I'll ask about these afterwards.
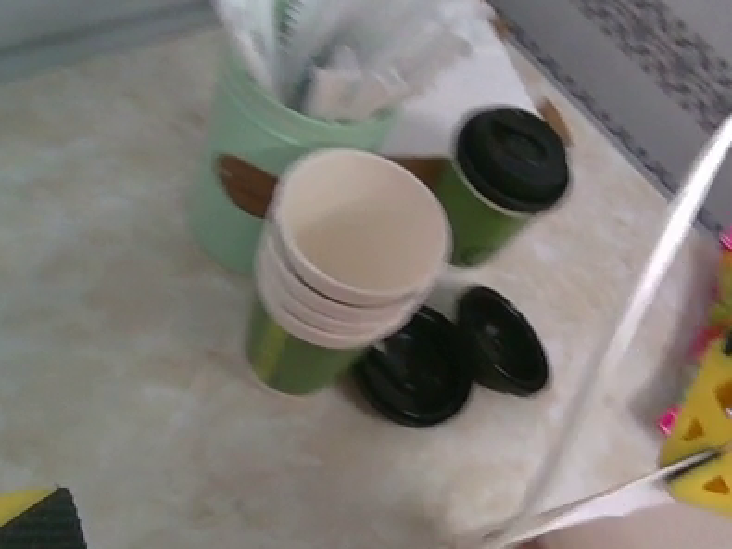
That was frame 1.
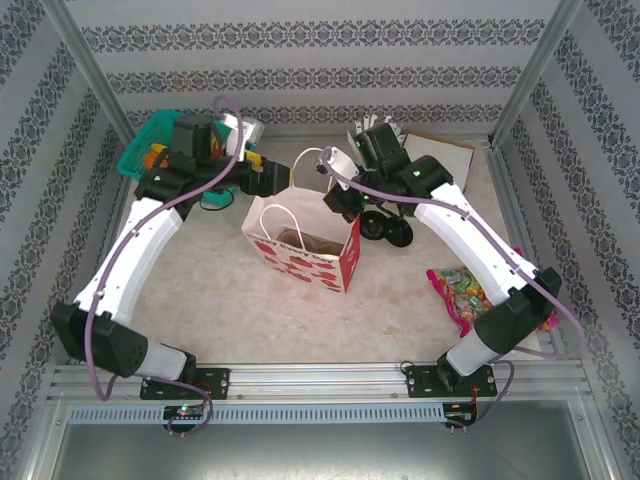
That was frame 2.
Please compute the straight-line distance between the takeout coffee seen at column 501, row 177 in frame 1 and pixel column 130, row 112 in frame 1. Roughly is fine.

Looks like 279mm.

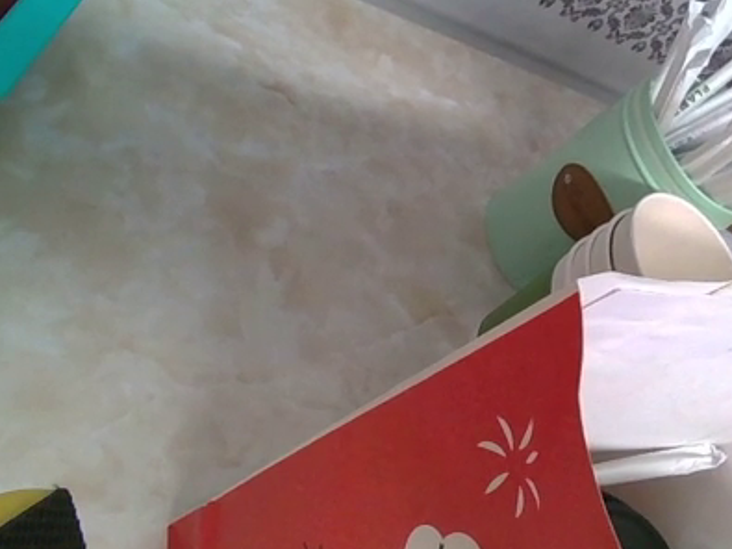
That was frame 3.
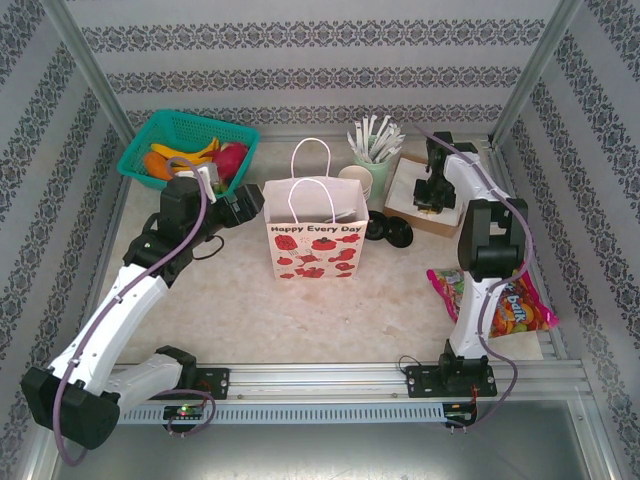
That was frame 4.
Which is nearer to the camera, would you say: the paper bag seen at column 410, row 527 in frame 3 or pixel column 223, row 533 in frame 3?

The paper bag seen at column 410, row 527 in frame 3, I think.

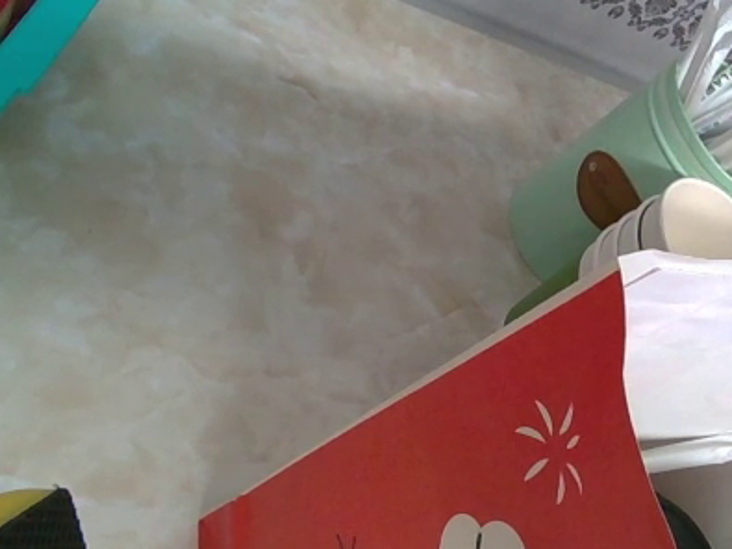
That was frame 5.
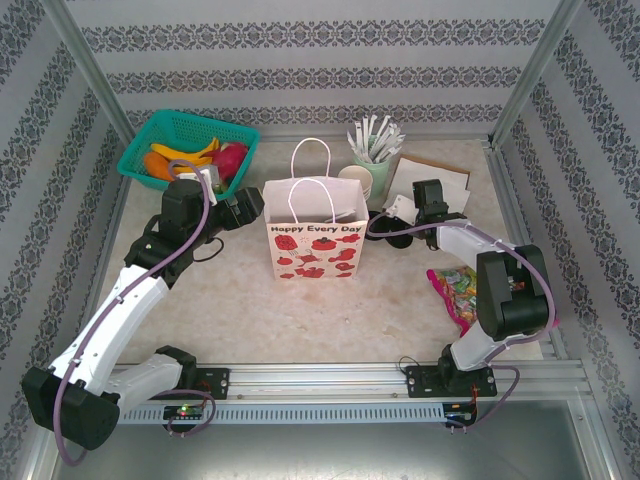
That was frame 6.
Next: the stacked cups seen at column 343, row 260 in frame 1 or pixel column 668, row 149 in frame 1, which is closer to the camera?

The stacked cups seen at column 343, row 260 in frame 1 is closer.

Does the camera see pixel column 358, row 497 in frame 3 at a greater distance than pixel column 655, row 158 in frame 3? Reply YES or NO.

NO

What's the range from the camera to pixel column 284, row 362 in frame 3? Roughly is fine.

Looks like 404mm.

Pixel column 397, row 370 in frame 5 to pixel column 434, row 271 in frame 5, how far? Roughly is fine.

76mm or so.

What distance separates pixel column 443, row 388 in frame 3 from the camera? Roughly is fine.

176mm, roughly.

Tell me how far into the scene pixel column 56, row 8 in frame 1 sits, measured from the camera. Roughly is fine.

Its depth is about 568mm.

